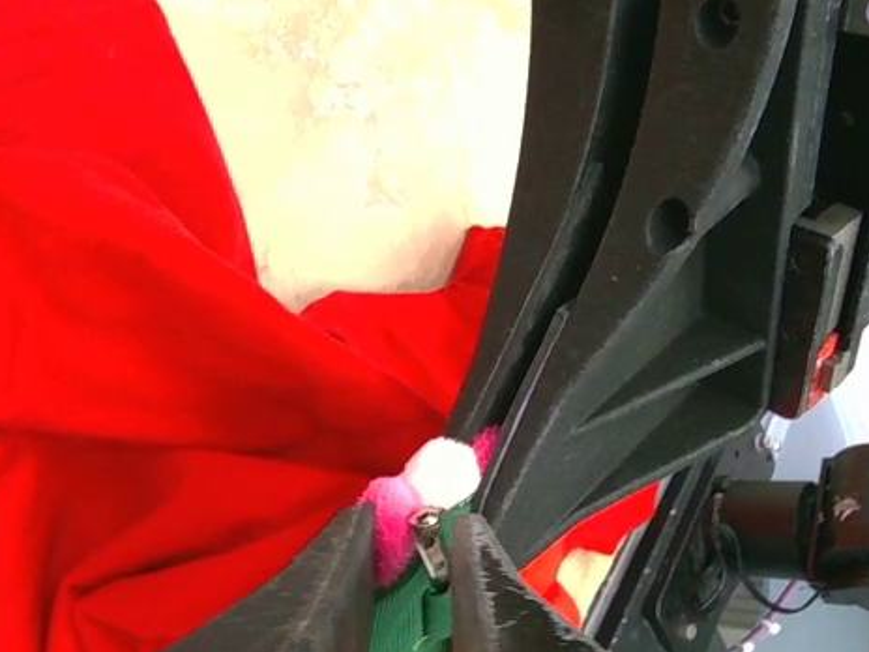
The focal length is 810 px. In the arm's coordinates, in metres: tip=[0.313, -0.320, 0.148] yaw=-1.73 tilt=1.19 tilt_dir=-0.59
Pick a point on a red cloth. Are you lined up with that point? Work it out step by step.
Red cloth: at (8, 435)
Spot straight below the gripper: (161, 523)
Error right in the image ≈ -0.031 m
Error up in the image ≈ 0.023 m
Image right, in the arm's axes = (cos(yaw), sin(yaw)) = (cos(-1.73), sin(-1.73)) = (-0.159, -0.987)
Image up, in the arm's axes = (-sin(yaw), cos(yaw)) = (0.987, -0.159)
Move = error right × image right + error up × image up = -0.031 × (-0.159, -0.987) + 0.023 × (0.987, -0.159) = (0.028, 0.027) m
Goal = tip + move = (0.313, -0.320) + (0.028, 0.027) = (0.341, -0.293) m
Distance to move = √(0.028² + 0.027²) = 0.039 m
Lined up (within 0.02 m)? 0.039 ≥ 0.02, so no
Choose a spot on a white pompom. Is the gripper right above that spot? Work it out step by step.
White pompom: at (444, 467)
Spot straight below the gripper: (161, 523)
Error right in the image ≈ 0.006 m
Error up in the image ≈ 0.011 m
Image right, in the arm's axes = (cos(yaw), sin(yaw)) = (cos(-1.73), sin(-1.73)) = (-0.159, -0.987)
Image up, in the arm's axes = (-sin(yaw), cos(yaw)) = (0.987, -0.159)
Move = error right × image right + error up × image up = 0.006 × (-0.159, -0.987) + 0.011 × (0.987, -0.159) = (0.010, -0.008) m
Goal = tip + move = (0.313, -0.320) + (0.010, -0.008) = (0.323, -0.328) m
Distance to move = √(0.010² + (-0.008)²) = 0.013 m
Lined up (within 0.02 m)? 0.013 < 0.02, so yes
